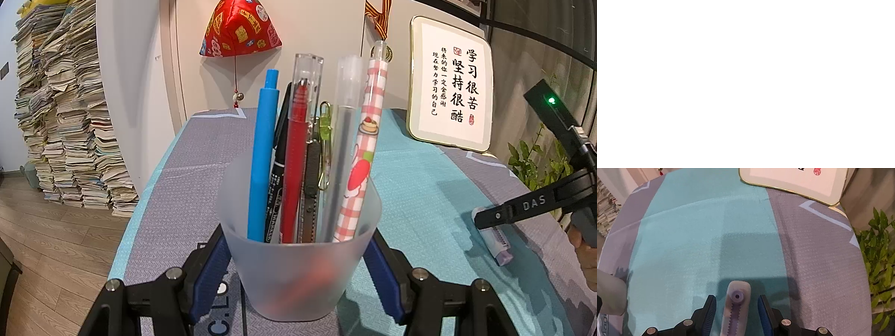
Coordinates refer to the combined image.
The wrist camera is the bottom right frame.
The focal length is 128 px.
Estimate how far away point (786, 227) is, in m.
0.162
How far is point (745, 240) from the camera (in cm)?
16.0
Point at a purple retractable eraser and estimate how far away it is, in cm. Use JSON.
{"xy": [735, 320], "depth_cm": 11.5}
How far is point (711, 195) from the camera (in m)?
0.197
